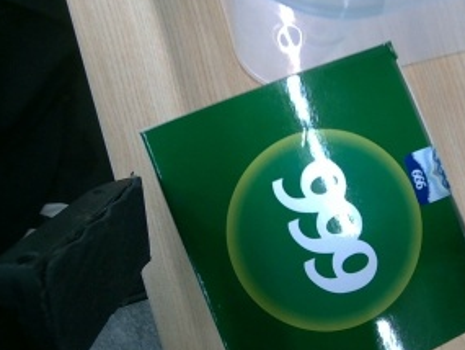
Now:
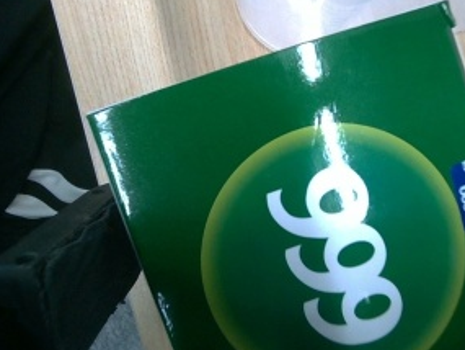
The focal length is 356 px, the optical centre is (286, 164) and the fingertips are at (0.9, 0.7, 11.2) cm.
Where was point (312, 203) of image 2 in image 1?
[305, 187]
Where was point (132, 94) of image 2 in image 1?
[151, 123]
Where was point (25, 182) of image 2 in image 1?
[36, 217]
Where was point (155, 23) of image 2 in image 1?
[167, 67]
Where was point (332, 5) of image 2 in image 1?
[310, 47]
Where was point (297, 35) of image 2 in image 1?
[283, 70]
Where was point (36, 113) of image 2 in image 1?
[52, 151]
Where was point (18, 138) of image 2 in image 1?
[35, 175]
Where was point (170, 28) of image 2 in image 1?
[179, 71]
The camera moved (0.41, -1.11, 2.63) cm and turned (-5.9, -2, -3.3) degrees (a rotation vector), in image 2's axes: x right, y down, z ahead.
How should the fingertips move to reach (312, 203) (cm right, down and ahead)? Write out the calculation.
Match in image 1: (305, 187)
Lens distortion: small
Without the rotation = (305, 187) rotated by (5.9, 2, 3.3) degrees = (317, 152)
Disparity in y = 152 - 203 = -51 px
Pixels from centre = 152 - 164 = -12 px
Depth = (focal length × move down - pixels from centre × move ahead) / disparity = (356 × (-1.11) - (-12) × 2.63) / (-51) = (-395.16 - (-31.56)) / (-51) = -363.6 / (-51) = 7.1 cm
Right of the camera = (x - centre x) × depth / focal length = (312 - 286) × 7.1 / 356 = 0.5 cm
Down from the camera = (y - centre y) × depth / focal length = (203 - 164) × 7.1 / 356 = 0.8 cm
Offset = (right, down, depth) - fingertips = (0.5, 0.8, 7.1) - (0.9, 0.7, 11.2) = (-0.4, 0.1, -4.1) cm
Between the fingers? maybe
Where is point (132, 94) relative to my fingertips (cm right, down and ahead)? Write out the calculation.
Match in image 1: (151, 123)
Lens distortion: small
Without the rotation = (151, 123) rotated by (5.9, 2, 3.3) degrees = (166, 79)
Disparity in x = 166 - 132 = 34 px
Pixels from centre = 166 - 286 = -120 px
Depth = (focal length × move right - pixels from centre × move ahead) / disparity = (356 × 0.41 - (-120) × 2.63) / 34 = (145.96 - (-315.6)) / 34 = 461.56 / 34 = 13.6 cm
Right of the camera = (x - centre x) × depth / focal length = (132 - 286) × 13.6 / 356 = -5.9 cm
Down from the camera = (y - centre y) × depth / focal length = (94 - 164) × 13.6 / 356 = -2.7 cm
Offset = (right, down, depth) - fingertips = (-5.9, -2.7, 13.6) - (0.9, 0.7, 11.2) = (-6.8, -3.4, 2.4) cm
Between the fingers? no
